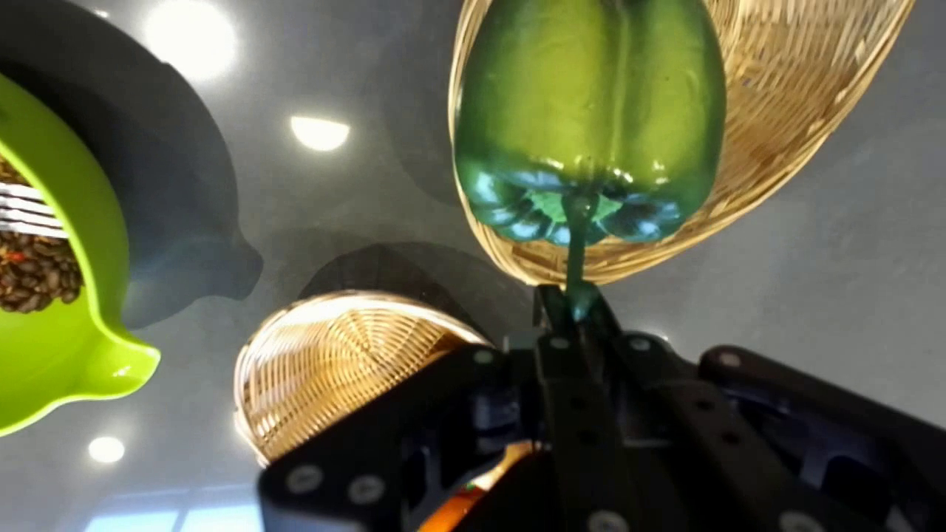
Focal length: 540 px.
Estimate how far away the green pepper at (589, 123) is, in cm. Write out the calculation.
Actual size ≈ 7.2 cm
Opposite edges: (456, 123), (723, 123)
Size in the image = 723 − 456 = 267 px
Depth = focal length × actual size ÷ size in the image = 540 × 7.2 ÷ 267 = 14.6 cm
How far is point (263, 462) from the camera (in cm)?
32.2
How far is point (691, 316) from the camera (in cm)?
37.8
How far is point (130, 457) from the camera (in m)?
0.387
